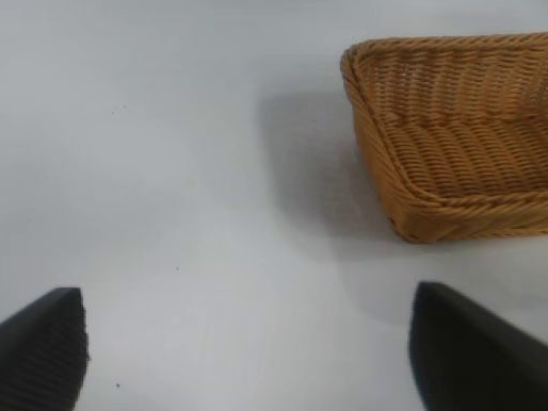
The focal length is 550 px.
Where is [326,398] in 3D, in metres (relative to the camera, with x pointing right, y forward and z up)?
(0.035, 0.366, -0.128)

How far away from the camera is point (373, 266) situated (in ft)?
1.428

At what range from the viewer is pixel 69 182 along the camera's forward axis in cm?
45.9

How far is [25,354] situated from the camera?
0.302 ft

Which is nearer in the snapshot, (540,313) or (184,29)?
(540,313)

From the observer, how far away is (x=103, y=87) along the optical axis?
54.0 cm

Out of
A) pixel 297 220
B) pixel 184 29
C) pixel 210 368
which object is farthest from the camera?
pixel 184 29

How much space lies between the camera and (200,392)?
0.361 meters

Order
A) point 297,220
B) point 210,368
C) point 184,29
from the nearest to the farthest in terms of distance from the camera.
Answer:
point 210,368
point 297,220
point 184,29

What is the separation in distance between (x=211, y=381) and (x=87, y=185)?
0.199 m

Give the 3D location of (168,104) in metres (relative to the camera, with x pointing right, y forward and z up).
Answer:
(-0.102, 0.533, 0.098)

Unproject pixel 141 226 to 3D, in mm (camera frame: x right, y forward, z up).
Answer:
(-106, 438, -17)

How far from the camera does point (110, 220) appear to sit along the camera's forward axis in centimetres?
43.8

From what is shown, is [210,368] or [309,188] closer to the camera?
[210,368]

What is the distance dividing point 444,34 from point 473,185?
261 millimetres

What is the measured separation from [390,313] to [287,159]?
0.169m

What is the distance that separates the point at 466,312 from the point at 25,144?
46.2 centimetres

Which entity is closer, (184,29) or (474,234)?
(474,234)

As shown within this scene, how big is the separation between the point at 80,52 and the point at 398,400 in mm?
455

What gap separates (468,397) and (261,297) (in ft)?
1.032

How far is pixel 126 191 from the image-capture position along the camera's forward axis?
0.458 m

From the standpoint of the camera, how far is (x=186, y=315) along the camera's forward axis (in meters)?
0.393

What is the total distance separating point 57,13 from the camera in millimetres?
612
